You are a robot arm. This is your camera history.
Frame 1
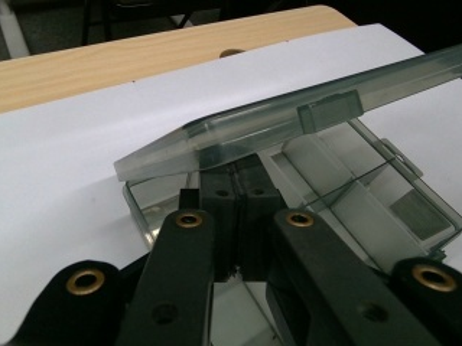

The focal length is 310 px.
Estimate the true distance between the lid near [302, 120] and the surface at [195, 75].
244 mm
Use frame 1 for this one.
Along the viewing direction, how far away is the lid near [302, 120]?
101 mm
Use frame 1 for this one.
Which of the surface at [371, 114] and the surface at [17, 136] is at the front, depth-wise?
The surface at [17, 136]
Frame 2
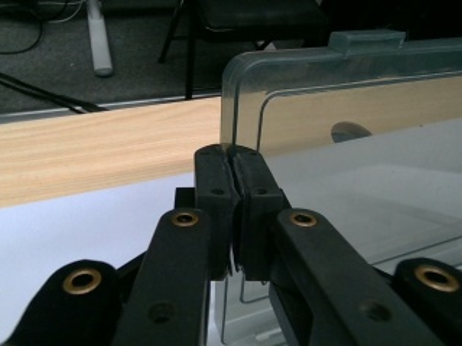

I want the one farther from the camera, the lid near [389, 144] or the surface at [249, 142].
The lid near [389, 144]
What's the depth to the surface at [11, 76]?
1104 mm
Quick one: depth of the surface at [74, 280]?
58 mm
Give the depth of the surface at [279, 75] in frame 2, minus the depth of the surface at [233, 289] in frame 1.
-99 mm
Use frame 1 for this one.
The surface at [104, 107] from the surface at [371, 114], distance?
273 mm
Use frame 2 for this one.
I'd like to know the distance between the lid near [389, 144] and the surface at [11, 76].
1354 mm
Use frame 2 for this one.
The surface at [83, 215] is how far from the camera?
207 mm
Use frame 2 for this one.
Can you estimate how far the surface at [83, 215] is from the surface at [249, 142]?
147 mm
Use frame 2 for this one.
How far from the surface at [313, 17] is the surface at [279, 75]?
954 mm
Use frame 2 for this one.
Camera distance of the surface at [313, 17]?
933 mm
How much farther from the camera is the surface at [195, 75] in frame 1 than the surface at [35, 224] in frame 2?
125 mm
